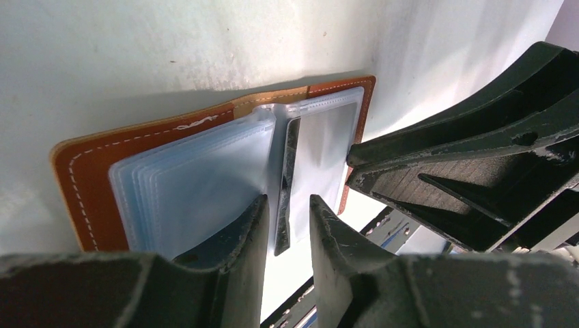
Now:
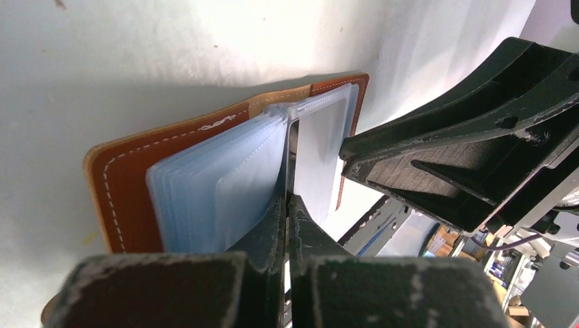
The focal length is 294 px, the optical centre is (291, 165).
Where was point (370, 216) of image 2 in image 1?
[378, 223]
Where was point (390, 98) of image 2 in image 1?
[394, 102]
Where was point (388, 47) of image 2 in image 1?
[388, 49]
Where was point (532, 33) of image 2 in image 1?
[564, 28]
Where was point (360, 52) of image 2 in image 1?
[356, 55]
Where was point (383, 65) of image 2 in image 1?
[384, 68]
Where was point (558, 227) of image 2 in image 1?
out of view
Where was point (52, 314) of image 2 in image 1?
on the gripper
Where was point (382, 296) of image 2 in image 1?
on the gripper
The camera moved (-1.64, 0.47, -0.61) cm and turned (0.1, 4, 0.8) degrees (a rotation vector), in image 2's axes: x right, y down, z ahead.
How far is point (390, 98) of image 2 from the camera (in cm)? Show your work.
Match in image 1: (394, 102)
Lens distortion: small
Without the rotation = (394, 102) rotated by (-0.1, -4, -0.8) degrees = (371, 103)
Disparity in x = 371 − 390 = -19 px
Pixels from centre = 371 − 291 = 80 px
Depth = (focal length × move right − pixels from centre × move ahead) / disparity = (294 × (-1.64) − 80 × (-0.61)) / (-19) = (-482.16 − (-48.8)) / (-19) = -433.36 / (-19) = 22.8 cm
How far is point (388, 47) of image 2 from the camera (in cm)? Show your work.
Match in image 1: (388, 49)
Lens distortion: small
Without the rotation = (388, 49) rotated by (-0.1, -4, -0.8) degrees = (364, 51)
Disparity in x = 364 − 388 = -24 px
Pixels from centre = 364 − 291 = 73 px
Depth = (focal length × move right − pixels from centre × move ahead) / disparity = (294 × (-1.64) − 73 × (-0.61)) / (-24) = (-482.16 − (-44.53)) / (-24) = -437.63 / (-24) = 18.2 cm
